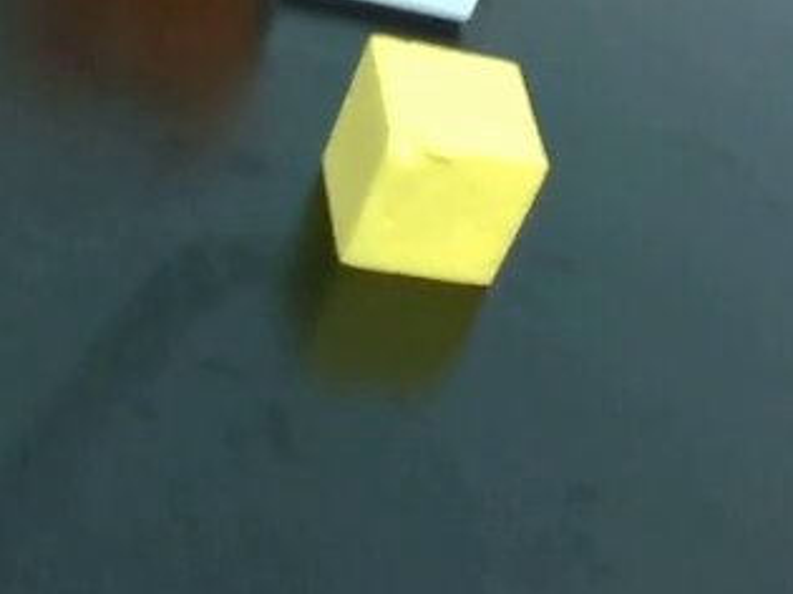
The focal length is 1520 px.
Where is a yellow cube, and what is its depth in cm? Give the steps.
Location: (434, 154)
Endpoints: (413, 275), (458, 51)
Size in pixels = √((458 - 413)² + (275 - 51)²) = 228 px
Real size ≈ 5.1 cm
Distance = focal length · real size / size in pixels = 1520 · 5.1 / 228 = 34.0 cm
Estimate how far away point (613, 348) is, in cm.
34.1
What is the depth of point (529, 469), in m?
0.304
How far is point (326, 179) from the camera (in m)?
0.354
